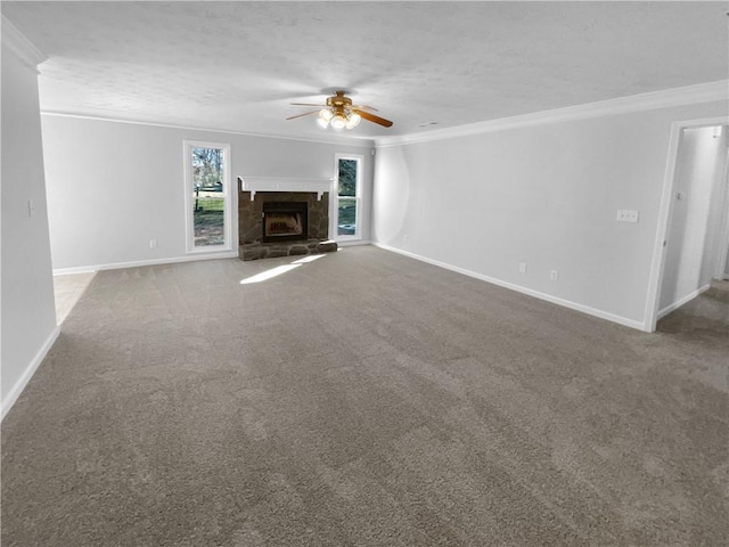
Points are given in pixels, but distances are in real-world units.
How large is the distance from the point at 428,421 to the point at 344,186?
22.0 ft

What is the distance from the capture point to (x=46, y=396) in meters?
2.53

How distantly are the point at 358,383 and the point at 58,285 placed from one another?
453cm

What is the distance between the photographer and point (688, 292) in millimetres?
5109

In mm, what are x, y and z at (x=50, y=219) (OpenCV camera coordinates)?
(-4368, -753, 5418)

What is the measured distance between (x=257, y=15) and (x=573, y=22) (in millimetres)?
1790

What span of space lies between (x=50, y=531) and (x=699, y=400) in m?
3.80

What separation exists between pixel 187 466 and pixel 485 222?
16.5ft

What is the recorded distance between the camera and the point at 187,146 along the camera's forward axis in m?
6.27

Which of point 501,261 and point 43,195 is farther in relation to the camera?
point 501,261

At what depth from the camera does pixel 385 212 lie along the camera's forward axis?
8156 mm

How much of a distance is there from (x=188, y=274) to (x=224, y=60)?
3.57m

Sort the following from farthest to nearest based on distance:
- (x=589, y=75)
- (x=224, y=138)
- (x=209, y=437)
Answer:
(x=224, y=138), (x=589, y=75), (x=209, y=437)

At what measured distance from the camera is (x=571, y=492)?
1868mm

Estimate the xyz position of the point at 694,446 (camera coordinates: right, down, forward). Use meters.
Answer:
(1.90, 1.00, 2.25)

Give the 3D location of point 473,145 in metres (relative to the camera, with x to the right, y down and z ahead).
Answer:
(1.65, -1.94, 5.90)

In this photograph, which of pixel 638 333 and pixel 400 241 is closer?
pixel 638 333

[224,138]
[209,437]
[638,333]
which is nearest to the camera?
[209,437]

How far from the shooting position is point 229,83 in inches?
145

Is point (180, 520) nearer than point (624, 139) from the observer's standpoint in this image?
Yes

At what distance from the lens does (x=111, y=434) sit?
2184 millimetres

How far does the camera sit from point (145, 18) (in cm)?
231

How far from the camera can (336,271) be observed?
6129 millimetres
